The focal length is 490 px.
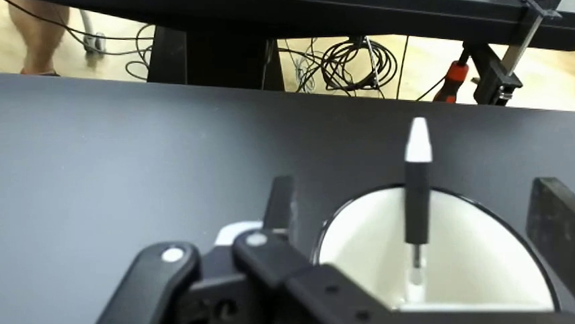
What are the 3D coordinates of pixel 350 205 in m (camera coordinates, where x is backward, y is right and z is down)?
(-0.204, 0.026, 0.018)

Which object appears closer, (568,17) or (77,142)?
(77,142)

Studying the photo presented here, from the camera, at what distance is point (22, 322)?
244mm

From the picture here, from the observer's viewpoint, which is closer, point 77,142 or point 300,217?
point 300,217

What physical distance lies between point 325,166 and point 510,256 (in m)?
0.164

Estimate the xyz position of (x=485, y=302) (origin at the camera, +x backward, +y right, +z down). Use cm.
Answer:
(-17.6, 7.2, 5.1)

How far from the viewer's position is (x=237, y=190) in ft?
1.039

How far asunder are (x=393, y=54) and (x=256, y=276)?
1759mm

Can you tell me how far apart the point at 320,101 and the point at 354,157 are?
0.063m

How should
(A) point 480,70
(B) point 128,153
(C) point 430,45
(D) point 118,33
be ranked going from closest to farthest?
1. (B) point 128,153
2. (A) point 480,70
3. (D) point 118,33
4. (C) point 430,45

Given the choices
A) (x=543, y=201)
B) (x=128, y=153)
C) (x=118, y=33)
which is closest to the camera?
(x=543, y=201)

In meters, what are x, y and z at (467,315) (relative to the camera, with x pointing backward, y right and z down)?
(-0.094, 0.034, 0.029)

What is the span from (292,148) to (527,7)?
0.823ft

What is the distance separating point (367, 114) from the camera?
1.268 feet

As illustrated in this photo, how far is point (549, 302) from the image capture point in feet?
0.580

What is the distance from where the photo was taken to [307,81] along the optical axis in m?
1.533

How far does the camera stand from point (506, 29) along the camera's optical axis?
42.9 centimetres

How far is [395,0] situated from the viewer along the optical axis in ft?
1.317

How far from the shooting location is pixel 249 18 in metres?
0.404

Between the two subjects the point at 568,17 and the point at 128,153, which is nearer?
the point at 128,153

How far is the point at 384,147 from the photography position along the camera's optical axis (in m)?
0.363

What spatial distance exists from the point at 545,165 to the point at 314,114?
184 millimetres

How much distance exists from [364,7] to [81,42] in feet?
4.264
